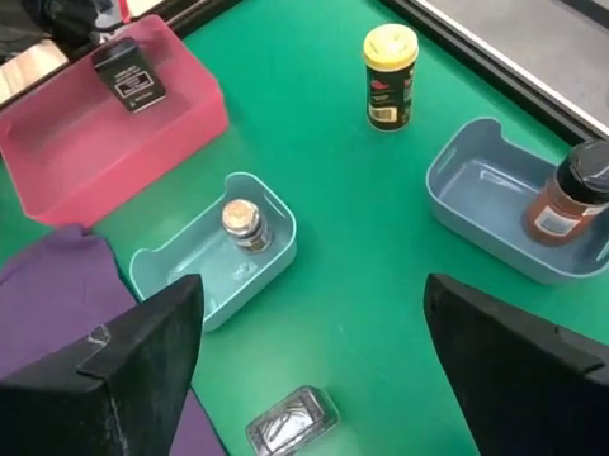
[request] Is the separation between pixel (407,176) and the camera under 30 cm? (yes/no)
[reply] no
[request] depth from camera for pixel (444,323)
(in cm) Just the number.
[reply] 10.2
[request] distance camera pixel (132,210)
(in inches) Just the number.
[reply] 19.1
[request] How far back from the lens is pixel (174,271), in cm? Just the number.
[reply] 43.7
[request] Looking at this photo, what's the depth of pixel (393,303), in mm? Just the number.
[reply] 395
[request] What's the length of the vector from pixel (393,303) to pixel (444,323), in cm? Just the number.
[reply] 30.2
